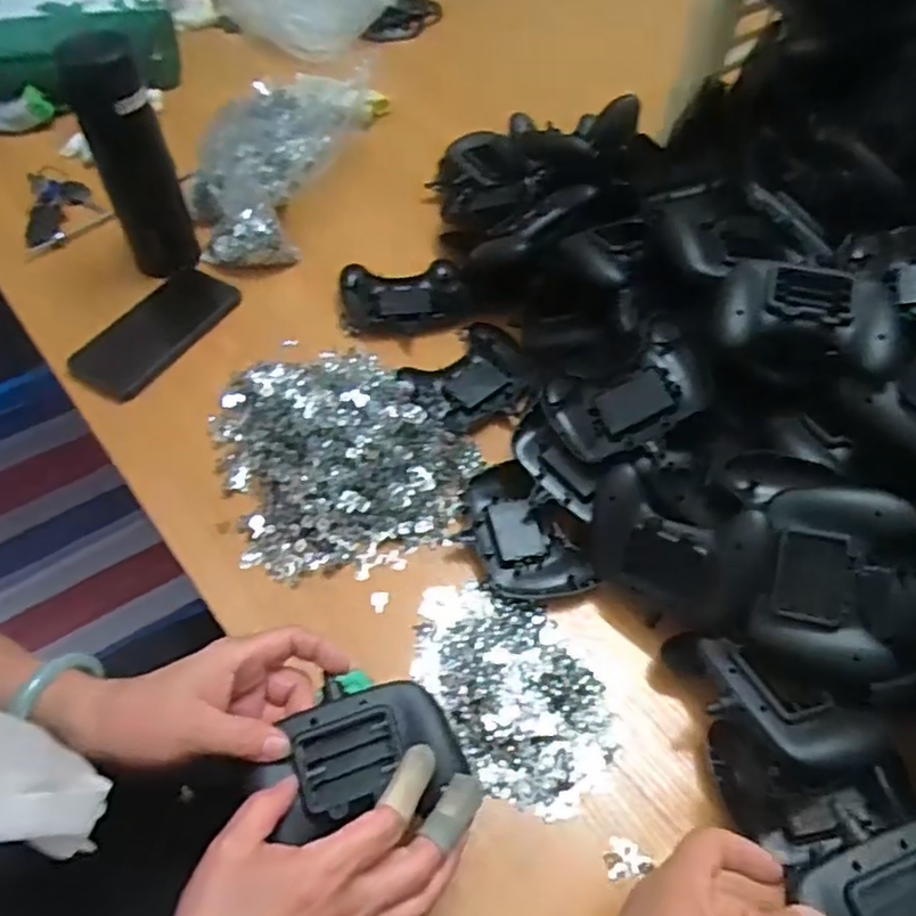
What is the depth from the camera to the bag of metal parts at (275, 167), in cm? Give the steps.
Edge pixels: (321, 75), (210, 264)
Actual size across the view ~ 25.9 cm
Size in pixels = sqrt((321 - 210)**2 + (264 - 75)**2) = 219 px
Focal length ~ 710 px
Distance = focal length * actual size / size in pixels = 710 * 25.9 / 219 = 84.0 cm
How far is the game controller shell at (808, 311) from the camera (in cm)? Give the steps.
Edge pixels: (718, 298), (900, 332)
Actual size across the view ~ 13.4 cm
Size in pixels = sqrt((900 - 718)**2 + (332 - 298)**2) = 185 px
Distance = focal length * actual size / size in pixels = 710 * 13.4 / 185 = 51.4 cm
